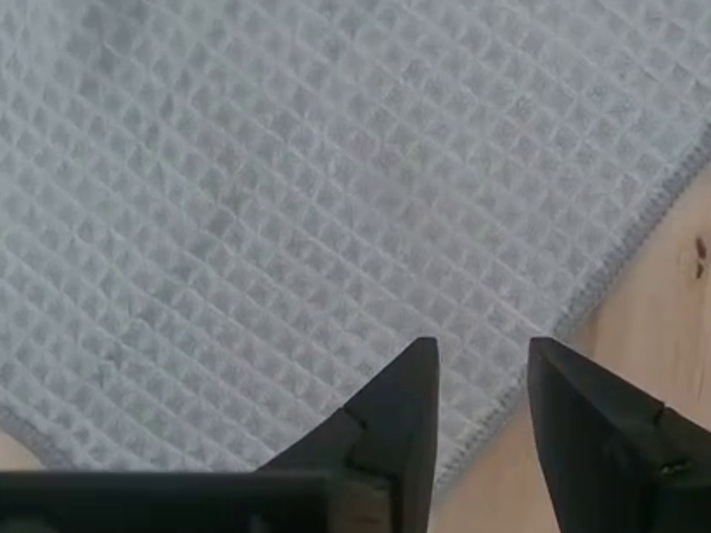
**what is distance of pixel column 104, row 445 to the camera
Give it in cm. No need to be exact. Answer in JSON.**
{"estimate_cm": 16}

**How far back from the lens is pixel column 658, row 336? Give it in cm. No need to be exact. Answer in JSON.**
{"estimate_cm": 14}

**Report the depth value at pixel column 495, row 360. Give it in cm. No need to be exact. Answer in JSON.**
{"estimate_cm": 14}

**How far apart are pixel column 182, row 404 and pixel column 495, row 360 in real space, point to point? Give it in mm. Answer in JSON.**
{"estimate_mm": 85}

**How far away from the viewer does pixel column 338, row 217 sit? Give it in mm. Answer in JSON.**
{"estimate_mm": 147}

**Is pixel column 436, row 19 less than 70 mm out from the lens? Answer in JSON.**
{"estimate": false}

